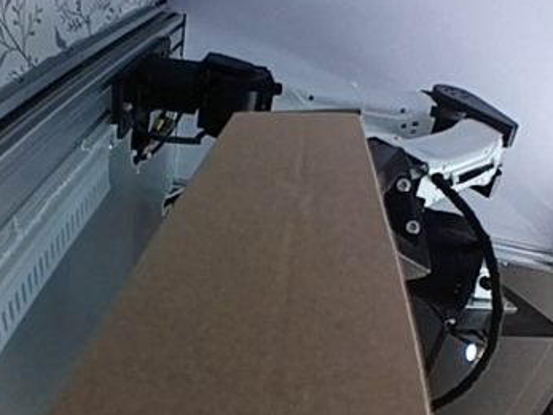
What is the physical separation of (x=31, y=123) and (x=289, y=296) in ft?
1.037

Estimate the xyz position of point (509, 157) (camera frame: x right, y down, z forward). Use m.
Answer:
(0.373, -0.085, 0.819)

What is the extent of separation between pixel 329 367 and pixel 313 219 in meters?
0.046

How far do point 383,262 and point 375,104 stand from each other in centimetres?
51.7

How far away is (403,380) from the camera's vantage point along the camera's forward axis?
0.070 metres

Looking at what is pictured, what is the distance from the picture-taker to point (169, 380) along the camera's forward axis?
0.070 metres

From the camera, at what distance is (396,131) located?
0.602 meters

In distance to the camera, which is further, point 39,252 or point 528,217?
point 528,217

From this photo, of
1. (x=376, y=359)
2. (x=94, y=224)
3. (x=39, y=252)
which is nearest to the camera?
(x=376, y=359)

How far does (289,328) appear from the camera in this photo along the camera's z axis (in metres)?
0.081

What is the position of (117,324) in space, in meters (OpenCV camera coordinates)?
(-0.025, 0.018, 0.081)

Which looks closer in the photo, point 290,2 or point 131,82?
point 131,82

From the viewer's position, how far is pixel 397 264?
9.8 cm

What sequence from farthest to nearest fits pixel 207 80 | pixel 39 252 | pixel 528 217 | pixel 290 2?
pixel 528 217 > pixel 290 2 > pixel 207 80 > pixel 39 252

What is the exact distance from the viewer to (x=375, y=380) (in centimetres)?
7.0

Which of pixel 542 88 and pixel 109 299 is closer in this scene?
pixel 109 299

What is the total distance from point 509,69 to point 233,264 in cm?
78.0

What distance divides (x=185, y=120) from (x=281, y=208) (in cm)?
68.6

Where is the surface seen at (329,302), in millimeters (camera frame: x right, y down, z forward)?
(9, 15, 87)

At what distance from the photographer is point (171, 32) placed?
0.678 m

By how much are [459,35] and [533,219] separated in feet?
1.110

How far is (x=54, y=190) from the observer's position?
40.0 cm

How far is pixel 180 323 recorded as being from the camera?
8.2 cm
